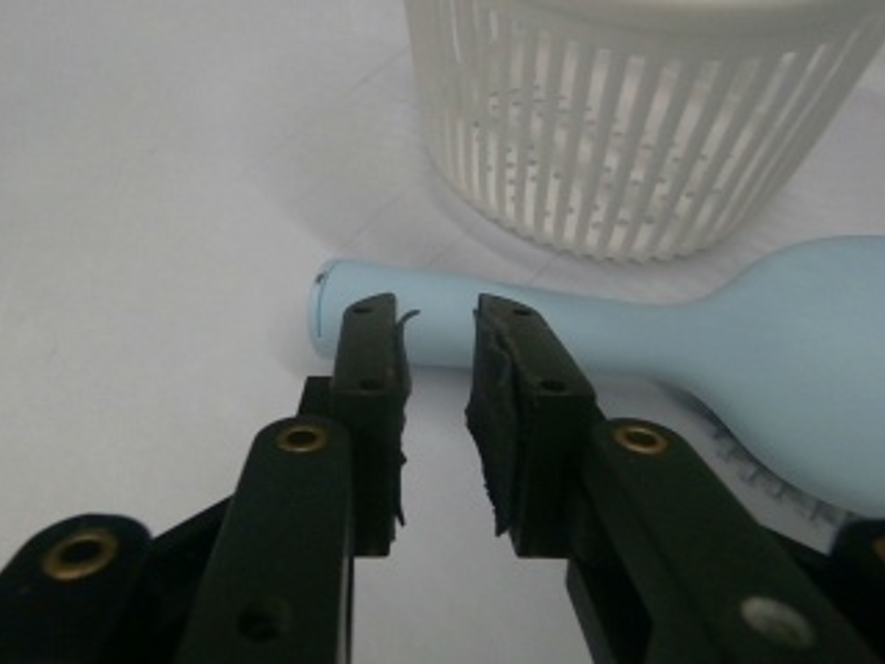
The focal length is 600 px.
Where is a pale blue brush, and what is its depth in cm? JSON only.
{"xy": [822, 352], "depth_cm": 13.2}
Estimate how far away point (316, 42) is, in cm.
28.1
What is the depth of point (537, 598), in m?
0.15
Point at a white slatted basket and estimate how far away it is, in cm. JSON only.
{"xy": [629, 117], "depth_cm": 14.1}
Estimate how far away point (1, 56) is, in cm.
31.2
